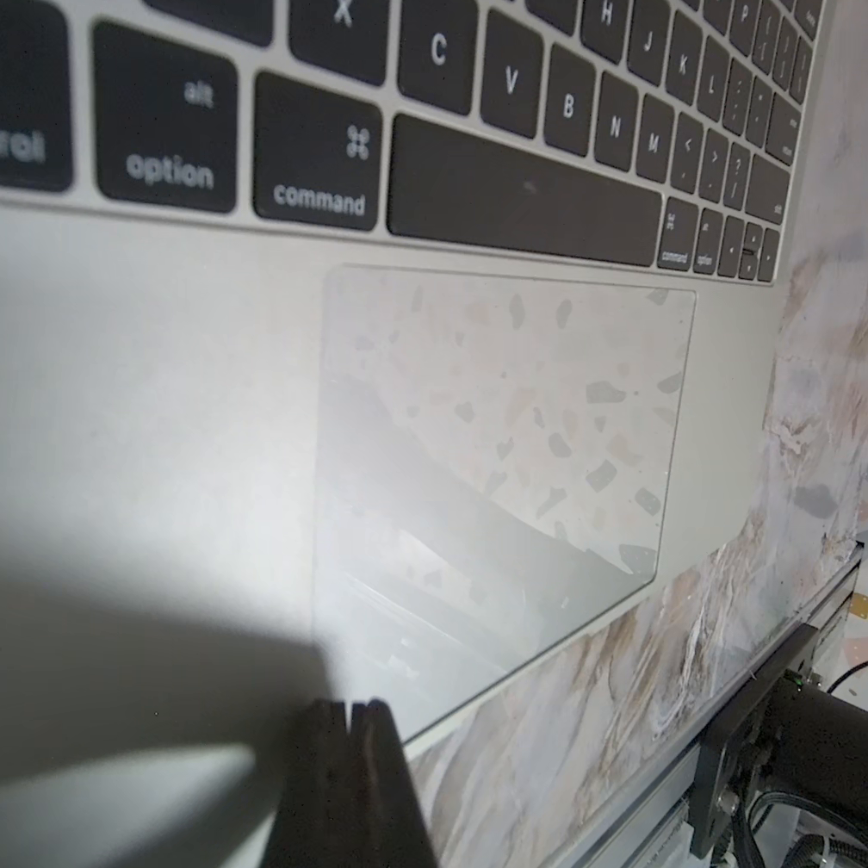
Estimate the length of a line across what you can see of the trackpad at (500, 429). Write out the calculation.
Actual size ≈ 8.5 cm
Opposite edges: (482, 690), (511, 278)
Apparent size = √((511 - 482)² + (690 - 278)²) = 413 px
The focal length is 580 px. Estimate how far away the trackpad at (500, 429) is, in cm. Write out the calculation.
Distance from the camera = focal length × actual size / apparent size = 580 × 8.5 / 413 = 11.9 cm
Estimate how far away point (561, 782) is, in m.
0.186
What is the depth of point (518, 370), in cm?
11.9
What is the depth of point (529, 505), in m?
0.131
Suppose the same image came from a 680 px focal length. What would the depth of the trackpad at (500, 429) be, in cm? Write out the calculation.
Distance from the camera = focal length × actual size / apparent size = 680 × 8.5 / 413 = 14.0 cm
